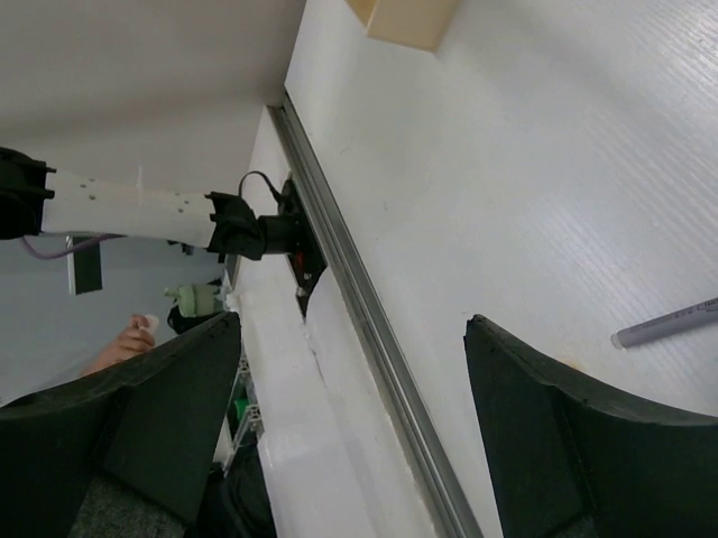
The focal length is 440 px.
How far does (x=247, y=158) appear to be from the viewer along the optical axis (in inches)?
36.17

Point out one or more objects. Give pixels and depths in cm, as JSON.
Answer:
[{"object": "grey pen", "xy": [668, 325], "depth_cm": 24.3}]

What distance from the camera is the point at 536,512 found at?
86 millimetres

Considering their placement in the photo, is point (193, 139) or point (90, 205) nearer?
point (90, 205)

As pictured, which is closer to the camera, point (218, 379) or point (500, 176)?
point (218, 379)

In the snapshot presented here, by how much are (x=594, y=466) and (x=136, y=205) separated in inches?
23.20

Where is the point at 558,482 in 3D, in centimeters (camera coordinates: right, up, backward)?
(3.3, -3.8, -7.6)

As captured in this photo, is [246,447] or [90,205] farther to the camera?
[246,447]

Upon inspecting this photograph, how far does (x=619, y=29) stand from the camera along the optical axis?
264mm

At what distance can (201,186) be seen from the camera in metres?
0.935

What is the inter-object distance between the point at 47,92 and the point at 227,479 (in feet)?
2.961

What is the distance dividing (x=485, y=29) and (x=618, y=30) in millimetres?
119

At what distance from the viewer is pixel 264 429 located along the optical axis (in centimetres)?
95.0

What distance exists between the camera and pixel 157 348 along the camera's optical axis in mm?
108

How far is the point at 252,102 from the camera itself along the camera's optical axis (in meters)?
0.819

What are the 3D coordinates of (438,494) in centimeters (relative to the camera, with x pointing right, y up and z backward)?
(6.9, -22.9, -43.7)

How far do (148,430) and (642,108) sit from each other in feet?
0.956

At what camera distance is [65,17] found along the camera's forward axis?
0.616m
